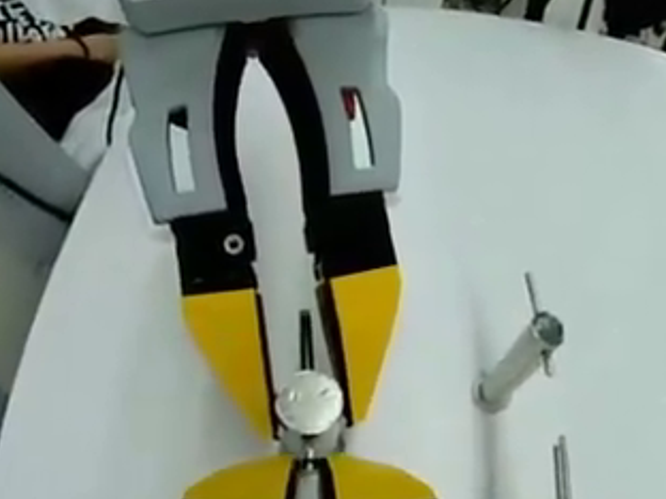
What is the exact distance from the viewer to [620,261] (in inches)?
9.16

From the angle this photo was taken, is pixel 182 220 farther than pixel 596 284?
No

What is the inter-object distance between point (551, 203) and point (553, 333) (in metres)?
0.150

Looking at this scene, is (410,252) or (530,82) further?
(530,82)

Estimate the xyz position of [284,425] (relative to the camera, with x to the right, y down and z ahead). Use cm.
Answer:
(-1.3, 4.9, 11.8)

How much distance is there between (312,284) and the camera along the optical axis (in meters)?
0.222

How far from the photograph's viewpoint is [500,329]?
20.7 centimetres

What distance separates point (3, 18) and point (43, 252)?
2.098 feet

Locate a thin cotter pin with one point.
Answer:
(310, 461)

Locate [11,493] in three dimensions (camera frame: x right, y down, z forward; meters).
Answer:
(-0.144, 0.113, 0.146)

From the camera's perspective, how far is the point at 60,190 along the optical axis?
0.826ft

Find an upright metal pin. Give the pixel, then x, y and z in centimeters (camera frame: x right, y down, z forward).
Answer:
(306, 410), at (-0.7, 4.4, 11.9)

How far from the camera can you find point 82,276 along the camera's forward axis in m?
0.223

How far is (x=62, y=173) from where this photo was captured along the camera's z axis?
25.2 centimetres

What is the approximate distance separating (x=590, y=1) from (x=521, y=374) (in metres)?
1.875

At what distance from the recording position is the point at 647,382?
0.186 meters

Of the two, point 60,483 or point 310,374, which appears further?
point 60,483

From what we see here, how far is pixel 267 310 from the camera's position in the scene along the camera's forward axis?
213mm

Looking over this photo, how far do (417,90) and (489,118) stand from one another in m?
0.060
